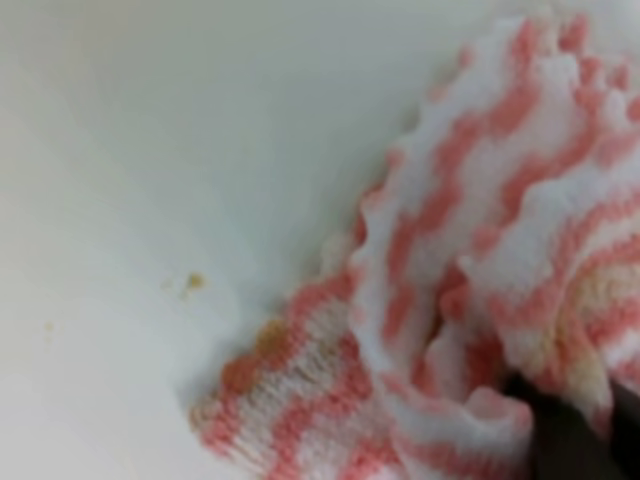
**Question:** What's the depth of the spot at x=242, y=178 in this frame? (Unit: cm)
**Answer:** 13.3 cm or so.

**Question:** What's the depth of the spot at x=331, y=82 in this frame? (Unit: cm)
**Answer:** 13.3 cm or so.

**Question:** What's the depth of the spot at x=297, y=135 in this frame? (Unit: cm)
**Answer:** 13.3 cm or so.

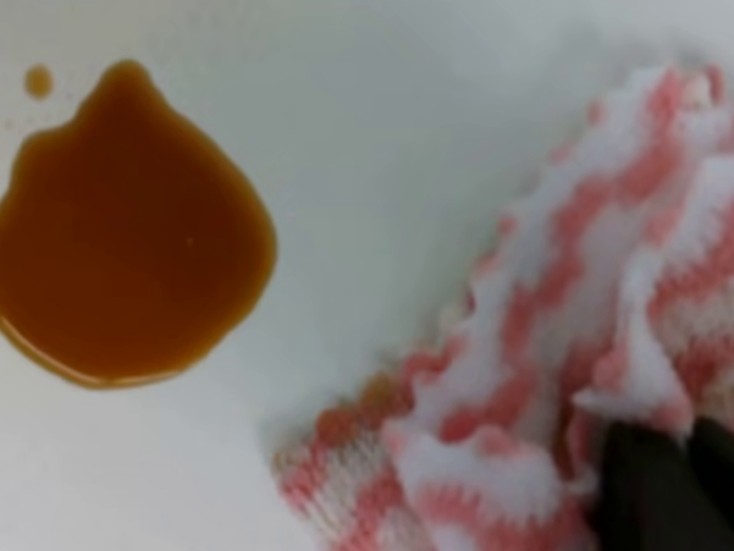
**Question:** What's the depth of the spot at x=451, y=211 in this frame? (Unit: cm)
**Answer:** 12.3 cm or so.

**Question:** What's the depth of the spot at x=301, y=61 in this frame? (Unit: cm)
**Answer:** 11.9 cm or so.

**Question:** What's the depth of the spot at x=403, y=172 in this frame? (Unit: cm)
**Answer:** 12.1 cm or so.

